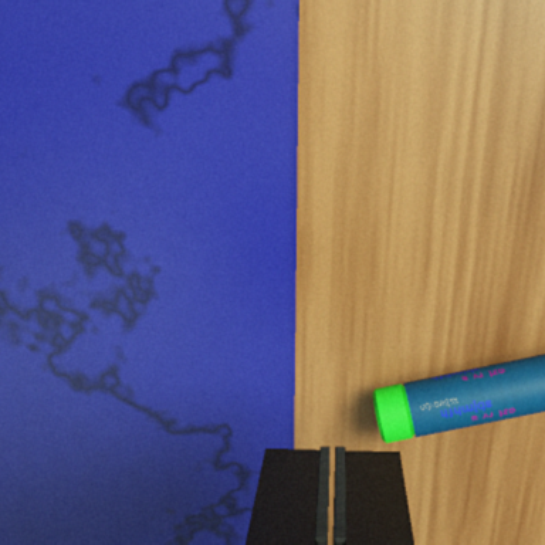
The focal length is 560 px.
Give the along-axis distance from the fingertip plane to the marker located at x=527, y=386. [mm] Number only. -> 34
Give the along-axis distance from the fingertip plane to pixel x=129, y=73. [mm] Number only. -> 46
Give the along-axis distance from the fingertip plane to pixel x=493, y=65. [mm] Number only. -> 47
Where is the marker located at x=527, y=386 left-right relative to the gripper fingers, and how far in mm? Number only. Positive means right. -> +49
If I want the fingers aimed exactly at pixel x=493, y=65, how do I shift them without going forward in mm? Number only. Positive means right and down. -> +37, -79
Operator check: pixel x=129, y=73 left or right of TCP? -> left
